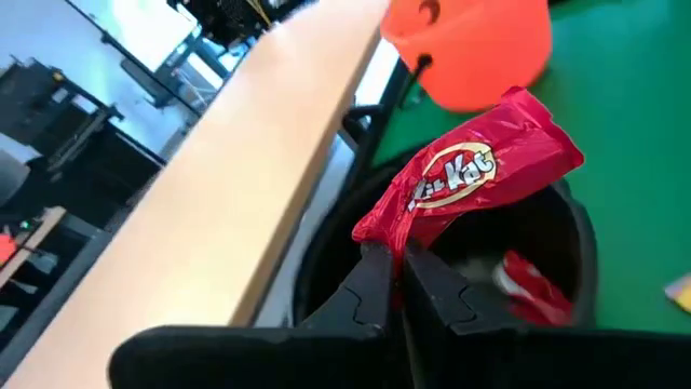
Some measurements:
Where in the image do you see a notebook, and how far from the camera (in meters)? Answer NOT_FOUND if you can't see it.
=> NOT_FOUND
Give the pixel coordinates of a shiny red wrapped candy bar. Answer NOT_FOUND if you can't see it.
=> (472, 177)
